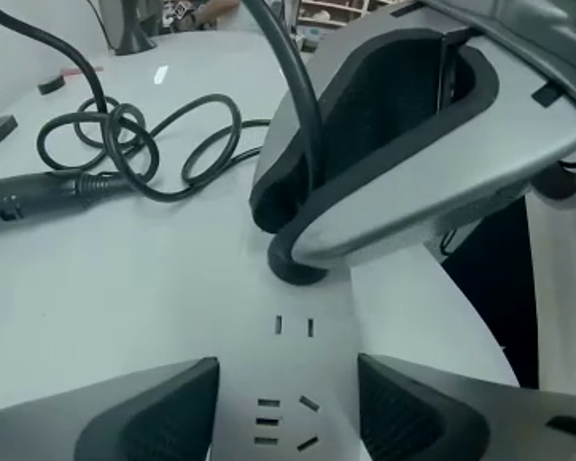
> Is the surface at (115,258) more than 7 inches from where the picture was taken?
no
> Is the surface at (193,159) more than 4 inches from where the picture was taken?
yes
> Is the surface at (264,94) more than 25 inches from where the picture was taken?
no
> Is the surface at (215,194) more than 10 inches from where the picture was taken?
no
